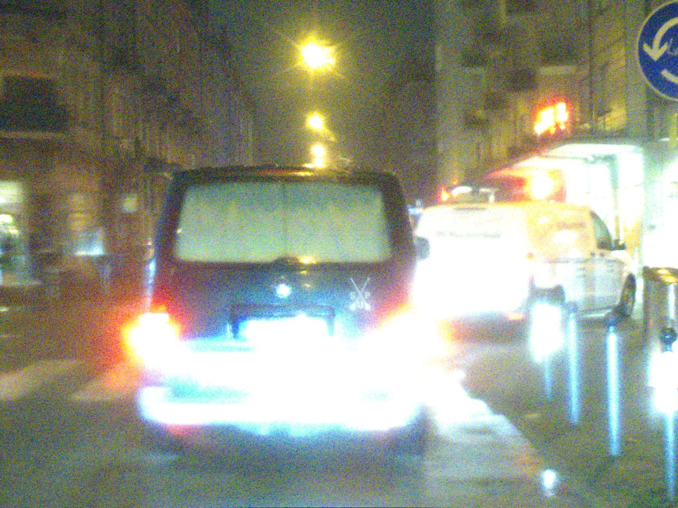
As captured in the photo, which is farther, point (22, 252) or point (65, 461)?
point (22, 252)

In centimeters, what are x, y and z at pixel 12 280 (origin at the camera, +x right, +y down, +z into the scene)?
(-949, 78, 4210)

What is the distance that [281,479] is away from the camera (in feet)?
28.7

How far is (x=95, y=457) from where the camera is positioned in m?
9.61

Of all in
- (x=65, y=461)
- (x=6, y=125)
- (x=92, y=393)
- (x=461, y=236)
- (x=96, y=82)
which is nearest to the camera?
(x=65, y=461)

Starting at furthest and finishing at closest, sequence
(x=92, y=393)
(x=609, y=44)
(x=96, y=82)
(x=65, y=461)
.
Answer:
(x=96, y=82), (x=92, y=393), (x=65, y=461), (x=609, y=44)

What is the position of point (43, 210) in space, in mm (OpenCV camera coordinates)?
(-8875, -1290, 43502)

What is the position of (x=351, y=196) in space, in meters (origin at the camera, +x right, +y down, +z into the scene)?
(0.07, -0.35, 8.89)

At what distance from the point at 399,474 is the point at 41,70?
115 ft

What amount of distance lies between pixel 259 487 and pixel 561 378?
4.40 m

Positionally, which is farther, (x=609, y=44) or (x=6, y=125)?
(x=6, y=125)

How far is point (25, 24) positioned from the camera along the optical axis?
43.1 meters

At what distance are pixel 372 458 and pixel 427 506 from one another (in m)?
0.82

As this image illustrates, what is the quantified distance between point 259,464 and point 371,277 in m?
1.31

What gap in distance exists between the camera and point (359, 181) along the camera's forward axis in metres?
8.87

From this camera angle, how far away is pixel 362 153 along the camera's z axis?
28.6 feet

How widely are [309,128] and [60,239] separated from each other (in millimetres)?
36057

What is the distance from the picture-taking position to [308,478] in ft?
28.6

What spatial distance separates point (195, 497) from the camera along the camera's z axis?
853 cm

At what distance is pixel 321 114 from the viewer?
8687mm

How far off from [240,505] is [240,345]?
3.19 ft

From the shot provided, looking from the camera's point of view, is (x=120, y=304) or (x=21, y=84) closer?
(x=120, y=304)

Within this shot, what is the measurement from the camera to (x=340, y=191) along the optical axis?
886 centimetres
